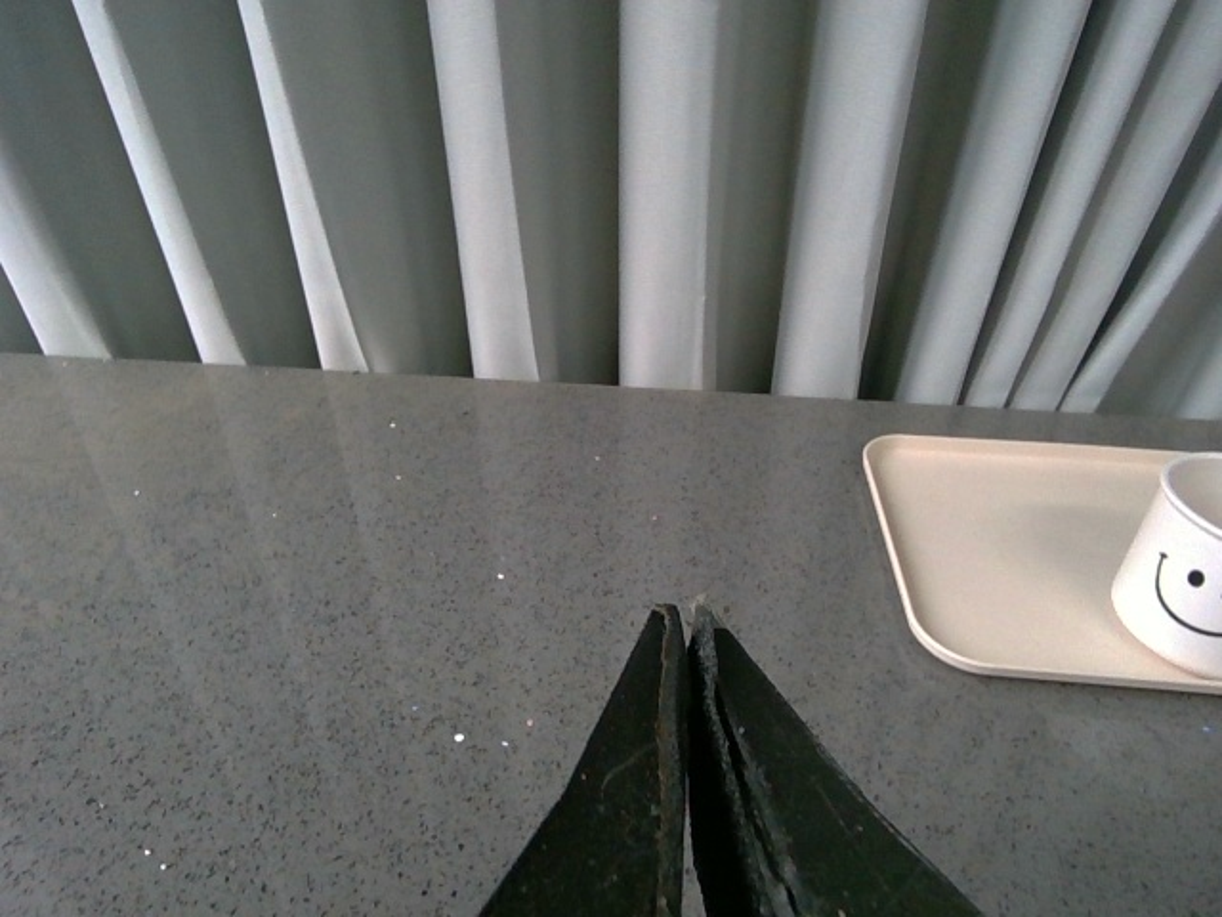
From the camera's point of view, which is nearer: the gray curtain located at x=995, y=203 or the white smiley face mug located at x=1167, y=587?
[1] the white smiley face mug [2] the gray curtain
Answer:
1
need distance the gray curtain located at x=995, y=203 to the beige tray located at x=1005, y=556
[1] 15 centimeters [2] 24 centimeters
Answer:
2
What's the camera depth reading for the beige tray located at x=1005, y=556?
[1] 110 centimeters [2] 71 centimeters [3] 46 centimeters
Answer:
3
